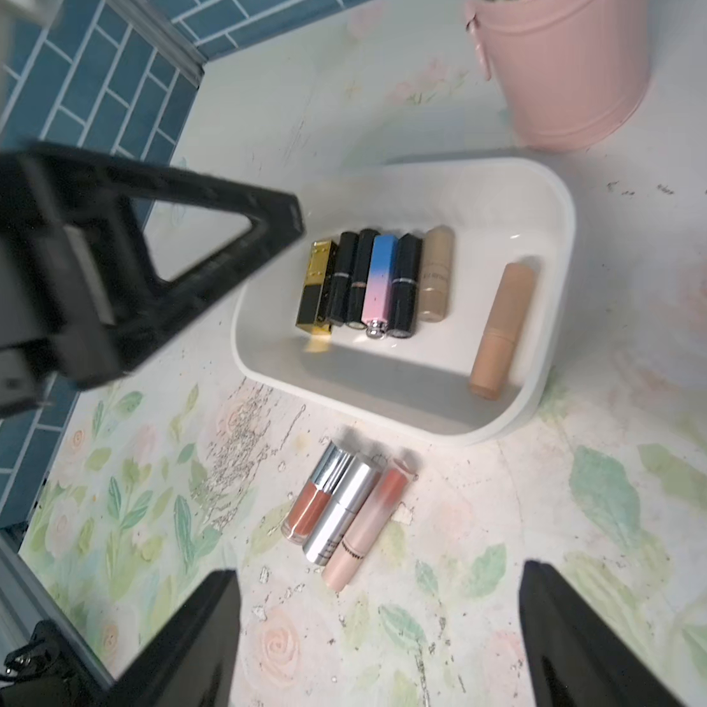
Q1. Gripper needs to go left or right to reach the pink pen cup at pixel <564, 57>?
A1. right

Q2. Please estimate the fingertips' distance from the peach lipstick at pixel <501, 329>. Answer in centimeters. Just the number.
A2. 21.3

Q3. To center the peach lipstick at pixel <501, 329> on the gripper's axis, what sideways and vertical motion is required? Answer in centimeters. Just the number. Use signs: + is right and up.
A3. (8.5, -3.3)

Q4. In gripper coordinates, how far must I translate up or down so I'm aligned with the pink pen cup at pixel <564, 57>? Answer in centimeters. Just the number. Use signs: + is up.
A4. 11.3

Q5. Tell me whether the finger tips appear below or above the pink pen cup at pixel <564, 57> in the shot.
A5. below

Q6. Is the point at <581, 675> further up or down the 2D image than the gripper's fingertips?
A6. down

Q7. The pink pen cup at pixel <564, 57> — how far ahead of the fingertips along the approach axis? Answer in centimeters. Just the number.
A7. 22.9

